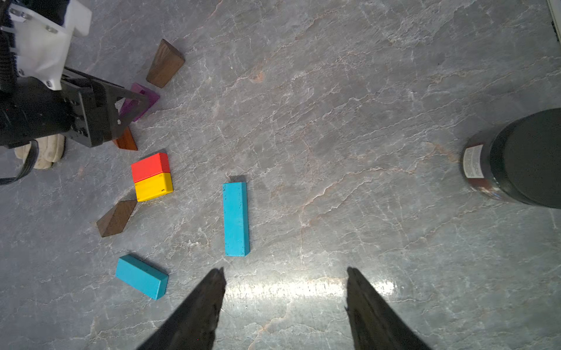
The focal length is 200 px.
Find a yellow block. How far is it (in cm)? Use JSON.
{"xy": [155, 186], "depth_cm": 29.8}
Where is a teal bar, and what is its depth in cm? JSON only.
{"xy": [137, 274], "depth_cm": 30.1}
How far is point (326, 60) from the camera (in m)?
0.253
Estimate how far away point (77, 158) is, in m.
0.369
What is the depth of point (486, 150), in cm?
17.0
